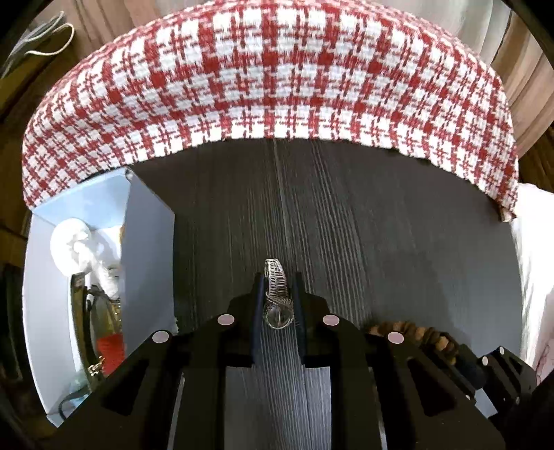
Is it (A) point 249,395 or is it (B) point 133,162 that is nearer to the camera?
(A) point 249,395

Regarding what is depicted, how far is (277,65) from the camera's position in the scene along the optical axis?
12.3cm

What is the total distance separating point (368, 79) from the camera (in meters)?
0.132

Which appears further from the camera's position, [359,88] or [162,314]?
[359,88]

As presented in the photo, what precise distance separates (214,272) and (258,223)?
0.160 feet

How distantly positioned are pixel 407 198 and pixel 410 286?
0.077 metres

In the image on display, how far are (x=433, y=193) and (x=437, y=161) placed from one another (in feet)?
0.149

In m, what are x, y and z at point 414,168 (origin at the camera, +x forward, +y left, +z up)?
(0.172, -0.136, 0.059)

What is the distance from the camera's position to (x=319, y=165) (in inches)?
6.88

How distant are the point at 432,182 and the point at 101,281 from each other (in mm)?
333

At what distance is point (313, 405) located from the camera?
0.358 ft

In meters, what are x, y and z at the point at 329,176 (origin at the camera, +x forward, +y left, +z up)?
(0.171, -0.044, 0.043)

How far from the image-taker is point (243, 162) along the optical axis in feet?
0.587

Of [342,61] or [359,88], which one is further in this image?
[359,88]

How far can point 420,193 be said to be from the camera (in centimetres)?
16.3

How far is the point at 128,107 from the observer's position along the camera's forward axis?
0.126 metres

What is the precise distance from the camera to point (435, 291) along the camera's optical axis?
5.19 inches
